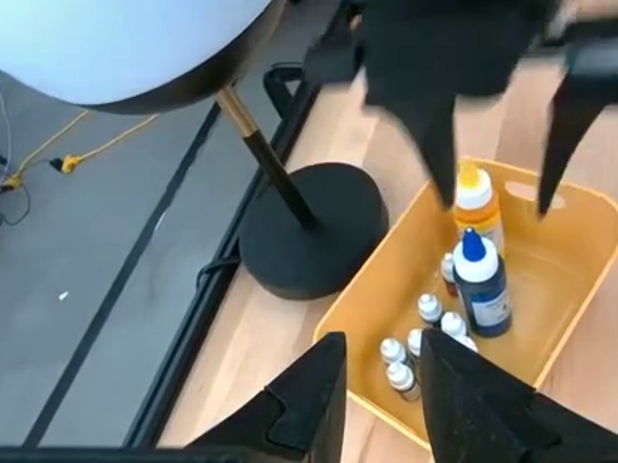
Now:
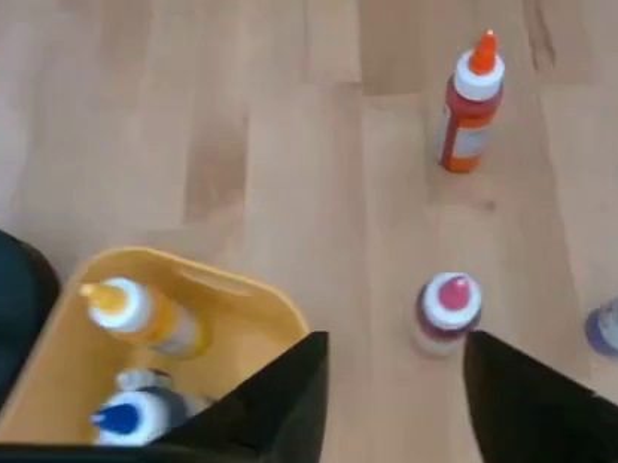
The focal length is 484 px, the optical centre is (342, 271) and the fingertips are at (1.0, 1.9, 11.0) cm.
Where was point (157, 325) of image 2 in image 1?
[492, 209]
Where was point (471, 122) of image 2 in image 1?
out of view
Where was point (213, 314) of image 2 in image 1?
[514, 240]
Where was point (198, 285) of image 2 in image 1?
[516, 199]
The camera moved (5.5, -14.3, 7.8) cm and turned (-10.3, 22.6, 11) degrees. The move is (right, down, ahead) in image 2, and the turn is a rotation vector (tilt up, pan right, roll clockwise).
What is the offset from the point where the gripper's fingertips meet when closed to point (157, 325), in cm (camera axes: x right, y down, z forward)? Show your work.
Same point in image 1: (492, 209)
Lens distortion: small
Without the rotation = (492, 209) rotated by (10.3, -22.6, -11) degrees = (276, 111)
Parallax in y = 111 - 325 = -214 px
Pixels from centre = 111 - 271 = -160 px
Depth = (focal length * move down - pixels from centre * move ahead) / parallax = (484 * (-14.3) - (-160) * 7.8) / (-214) = (-6921.2 - (-1248)) / (-214) = -5673.2 / (-214) = 26.5 cm
Right of the camera = (x - centre x) * depth / focal length = (157 - 342) * 26.5 / 484 = -10.1 cm
Down from the camera = (y - centre y) * depth / focal length = (325 - 271) * 26.5 / 484 = 3.0 cm
From the fingertips = (right, down, depth) - fingertips = (-10.1, 3.0, 26.5) - (1.0, 1.9, 11.0) = (-11.1, 1.1, 15.5) cm
Is that point where the fingertips would close? no
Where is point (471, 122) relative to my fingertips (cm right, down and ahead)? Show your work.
Same point in image 1: out of view, so can't triangulate
Depth: about 30.9 cm
Right of the camera = (x - centre x) * depth / focal length = (471 - 342) * 30.9 / 484 = 8.2 cm
Down from the camera = (y - centre y) * depth / focal length = (122 - 271) * 30.9 / 484 = -9.5 cm
From the fingertips = (right, down, depth) - fingertips = (8.2, -9.5, 30.9) - (1.0, 1.9, 11.0) = (7.2, -11.4, 19.9) cm
Is that point where the fingertips would close? no
